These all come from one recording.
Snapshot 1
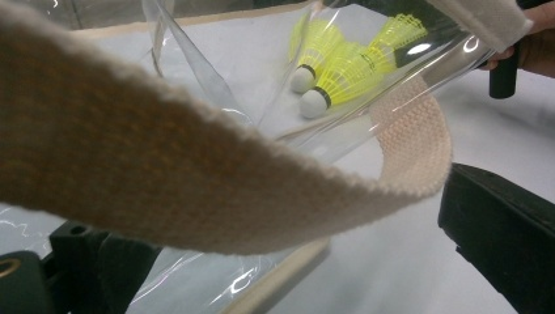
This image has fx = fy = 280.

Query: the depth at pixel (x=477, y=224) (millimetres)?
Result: 76 millimetres
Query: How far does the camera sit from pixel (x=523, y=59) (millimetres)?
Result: 308 millimetres
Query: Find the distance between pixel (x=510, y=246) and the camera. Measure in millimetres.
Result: 67 millimetres
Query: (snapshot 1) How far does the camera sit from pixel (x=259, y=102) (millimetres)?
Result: 280 millimetres
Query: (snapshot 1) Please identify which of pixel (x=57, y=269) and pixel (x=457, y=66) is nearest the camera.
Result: Pixel (x=57, y=269)
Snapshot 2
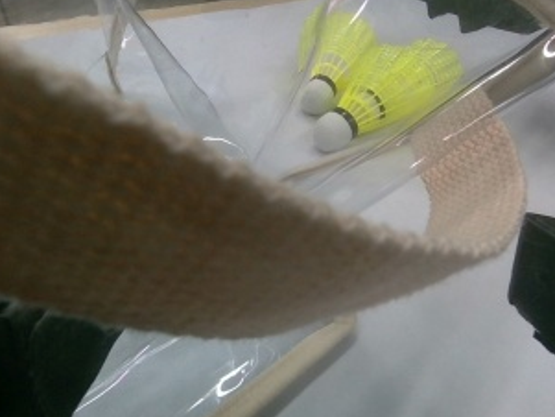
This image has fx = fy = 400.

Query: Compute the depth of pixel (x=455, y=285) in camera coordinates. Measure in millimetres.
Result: 191 millimetres
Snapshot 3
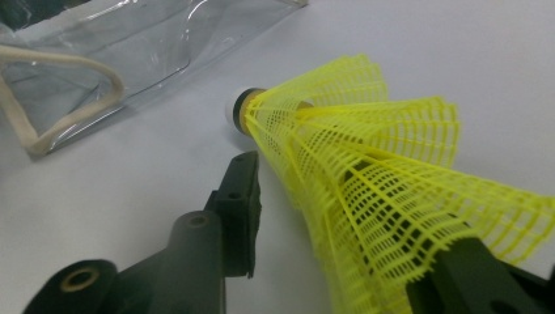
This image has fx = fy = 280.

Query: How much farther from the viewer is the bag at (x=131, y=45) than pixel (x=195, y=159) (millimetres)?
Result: 100 millimetres
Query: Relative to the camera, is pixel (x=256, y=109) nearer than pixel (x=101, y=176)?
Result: Yep
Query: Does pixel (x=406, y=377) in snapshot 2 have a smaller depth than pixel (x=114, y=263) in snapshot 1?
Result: Nope
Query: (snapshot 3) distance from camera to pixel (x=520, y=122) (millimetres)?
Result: 140 millimetres
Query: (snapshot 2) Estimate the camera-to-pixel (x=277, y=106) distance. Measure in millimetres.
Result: 307 millimetres
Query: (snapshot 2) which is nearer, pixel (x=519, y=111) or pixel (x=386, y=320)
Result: Pixel (x=386, y=320)
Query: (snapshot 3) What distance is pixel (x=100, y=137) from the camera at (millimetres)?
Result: 184 millimetres
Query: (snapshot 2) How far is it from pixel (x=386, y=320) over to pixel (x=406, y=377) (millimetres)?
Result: 25 millimetres
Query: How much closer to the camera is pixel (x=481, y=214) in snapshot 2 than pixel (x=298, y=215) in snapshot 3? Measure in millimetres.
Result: 56 millimetres
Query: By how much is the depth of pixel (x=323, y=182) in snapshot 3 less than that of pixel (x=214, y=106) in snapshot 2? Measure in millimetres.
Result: 214 millimetres
